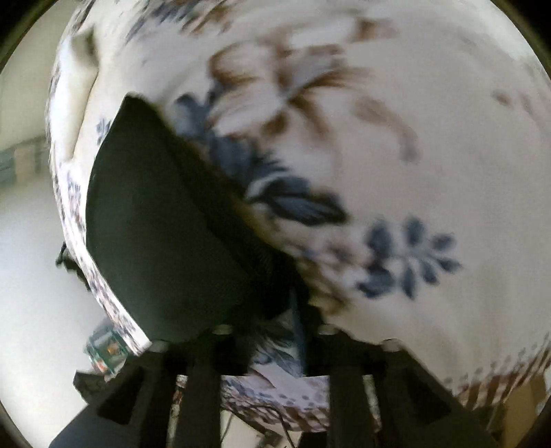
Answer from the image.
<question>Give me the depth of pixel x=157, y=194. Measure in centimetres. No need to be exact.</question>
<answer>Roughly 17 centimetres.</answer>
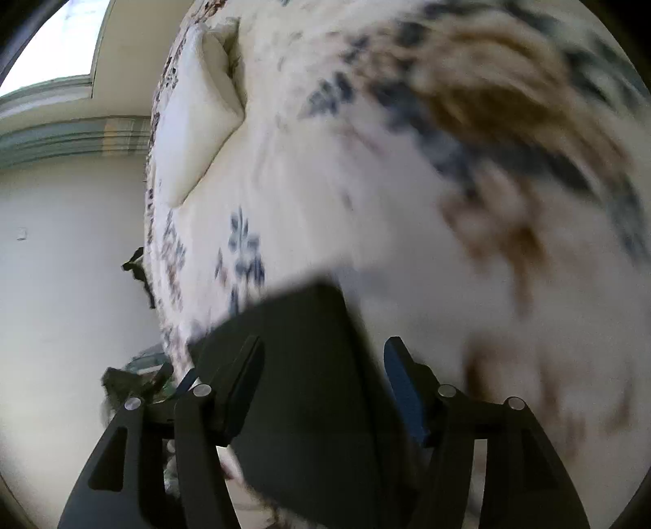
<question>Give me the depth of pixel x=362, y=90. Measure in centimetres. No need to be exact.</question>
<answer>Roughly 11 centimetres.</answer>
